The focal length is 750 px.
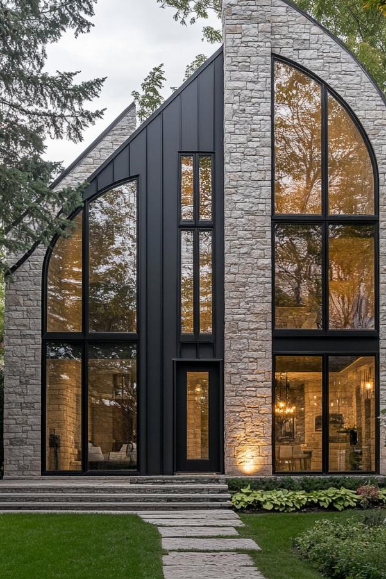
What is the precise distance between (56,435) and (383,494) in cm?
586

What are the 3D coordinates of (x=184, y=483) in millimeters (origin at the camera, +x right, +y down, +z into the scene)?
(-145, 3260, 12583)

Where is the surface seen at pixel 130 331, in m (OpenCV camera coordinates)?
(-1.15, 0.78, 13.73)

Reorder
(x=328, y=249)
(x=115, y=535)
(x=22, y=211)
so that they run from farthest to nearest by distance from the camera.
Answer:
(x=328, y=249) > (x=22, y=211) > (x=115, y=535)

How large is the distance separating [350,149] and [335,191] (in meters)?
0.86

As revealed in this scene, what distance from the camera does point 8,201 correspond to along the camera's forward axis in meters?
11.3

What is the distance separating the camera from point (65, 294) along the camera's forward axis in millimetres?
13974

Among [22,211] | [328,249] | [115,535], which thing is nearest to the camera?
[115,535]

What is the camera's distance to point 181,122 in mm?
13975

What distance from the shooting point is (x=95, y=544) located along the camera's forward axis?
823 cm

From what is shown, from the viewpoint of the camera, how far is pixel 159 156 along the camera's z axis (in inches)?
549

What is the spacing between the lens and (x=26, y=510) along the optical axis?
11422 mm

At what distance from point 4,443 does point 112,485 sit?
8.86ft

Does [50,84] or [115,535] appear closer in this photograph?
[115,535]

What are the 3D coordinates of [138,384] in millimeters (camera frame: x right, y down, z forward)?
(-995, 1724, 13587)

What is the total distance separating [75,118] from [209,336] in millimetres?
4788

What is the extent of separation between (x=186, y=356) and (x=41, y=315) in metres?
2.80

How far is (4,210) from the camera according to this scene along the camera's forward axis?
37.4 feet

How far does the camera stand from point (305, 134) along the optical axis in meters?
14.0

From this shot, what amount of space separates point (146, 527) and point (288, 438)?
177 inches

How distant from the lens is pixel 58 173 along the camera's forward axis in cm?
1286

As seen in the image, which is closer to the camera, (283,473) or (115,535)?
(115,535)
